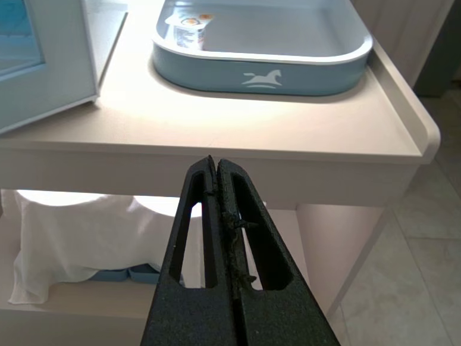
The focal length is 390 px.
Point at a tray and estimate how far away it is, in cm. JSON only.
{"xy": [287, 37], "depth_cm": 70.6}
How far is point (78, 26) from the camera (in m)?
0.461
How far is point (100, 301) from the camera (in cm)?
87.0
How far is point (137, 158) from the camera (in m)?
0.501
